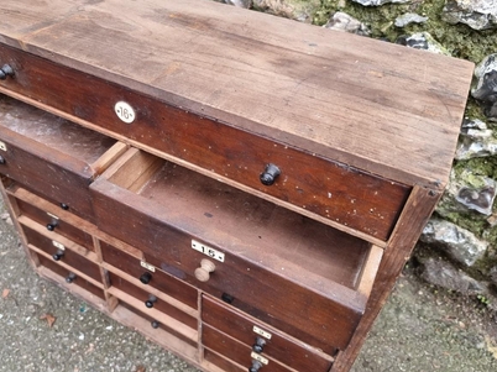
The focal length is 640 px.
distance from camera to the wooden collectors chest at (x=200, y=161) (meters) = 0.659
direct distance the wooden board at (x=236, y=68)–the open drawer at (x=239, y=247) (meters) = 0.188
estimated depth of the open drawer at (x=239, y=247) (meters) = 0.603
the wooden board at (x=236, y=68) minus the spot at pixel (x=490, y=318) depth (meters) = -0.317
